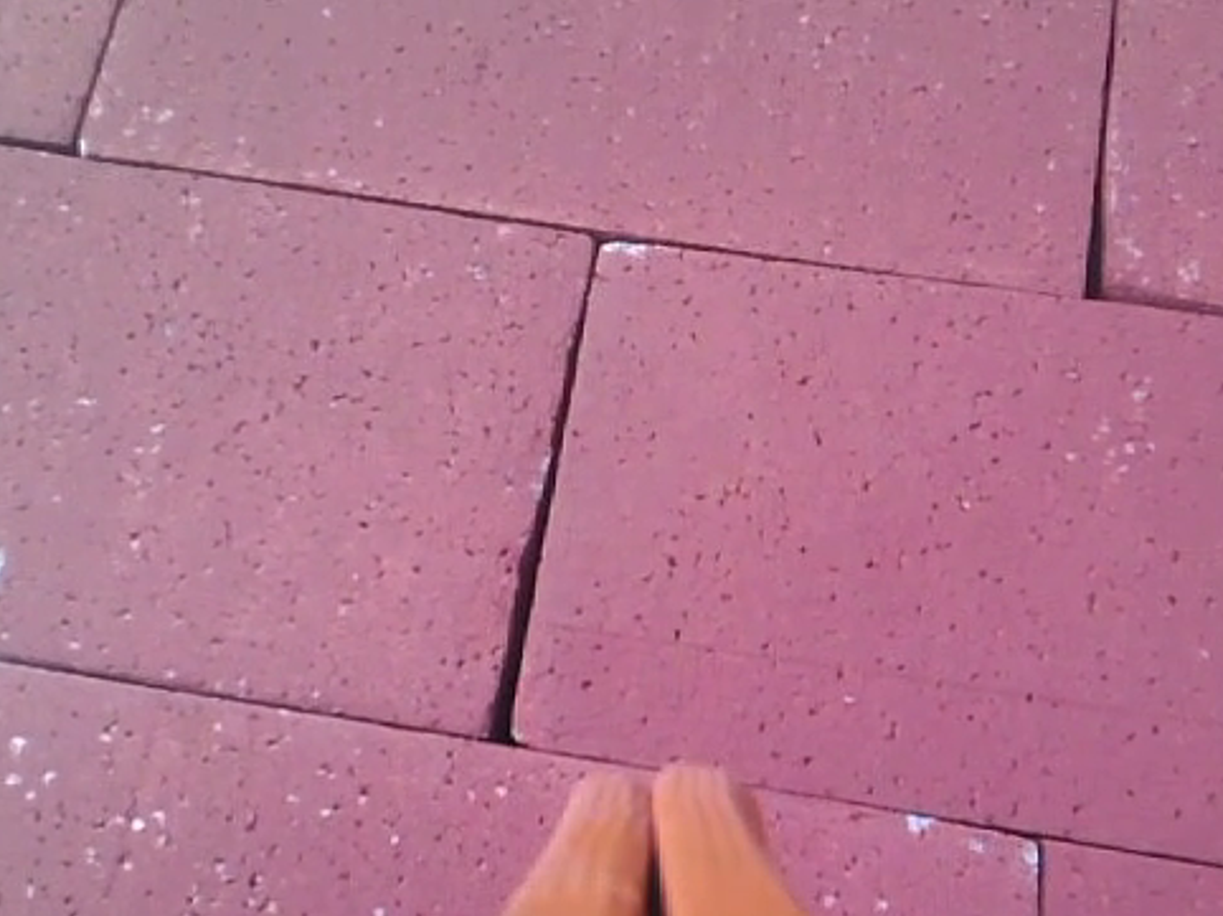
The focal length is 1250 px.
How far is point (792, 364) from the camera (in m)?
0.282
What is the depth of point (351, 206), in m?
0.296
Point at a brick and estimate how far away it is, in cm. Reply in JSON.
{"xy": [1049, 567], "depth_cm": 26.9}
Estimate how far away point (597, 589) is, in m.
0.271
